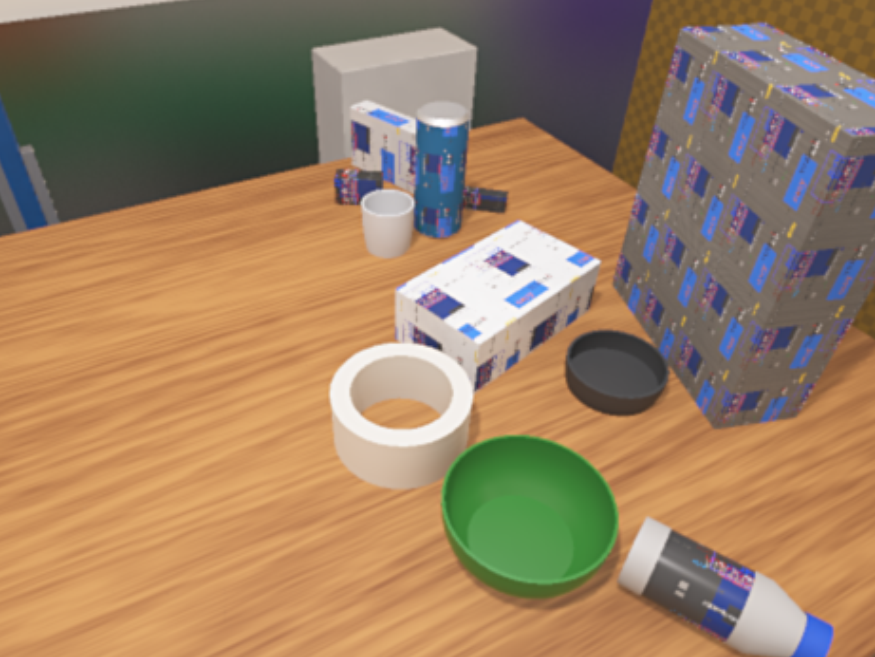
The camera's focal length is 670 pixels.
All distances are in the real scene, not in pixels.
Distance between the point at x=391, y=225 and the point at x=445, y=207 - 0.066 metres
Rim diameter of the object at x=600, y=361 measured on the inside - 0.076 metres
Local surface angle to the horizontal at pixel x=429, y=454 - 90°
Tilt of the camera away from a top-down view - 50°
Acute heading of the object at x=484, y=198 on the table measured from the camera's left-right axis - 11°
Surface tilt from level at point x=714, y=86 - 90°
